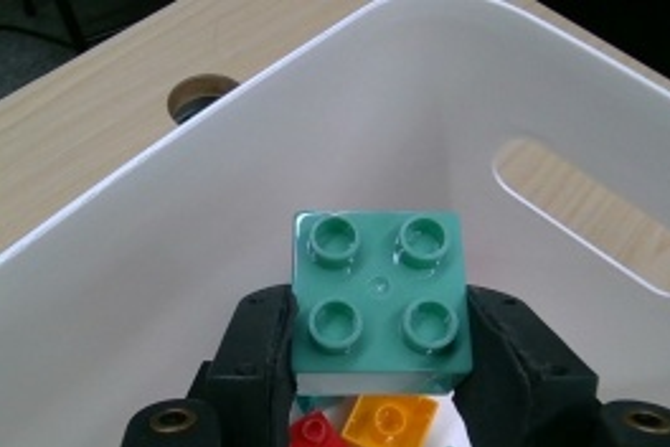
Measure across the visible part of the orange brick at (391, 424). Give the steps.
Physical size: about 3.2 cm
Opposite edges: (354, 410), (425, 438)
Size in pixels = sqrt((425 - 354)^2 + (438 - 410)^2) = 76 px
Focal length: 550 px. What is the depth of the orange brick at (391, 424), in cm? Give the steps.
Depth = focal length * physical size / size in pixels = 550 * 3.2 / 76 = 23.2 cm
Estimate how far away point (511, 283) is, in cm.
24.0
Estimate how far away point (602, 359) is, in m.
0.23
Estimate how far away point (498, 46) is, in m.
0.17
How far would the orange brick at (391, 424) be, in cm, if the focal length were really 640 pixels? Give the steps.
Depth = focal length * physical size / size in pixels = 640 * 3.2 / 76 = 26.9 cm
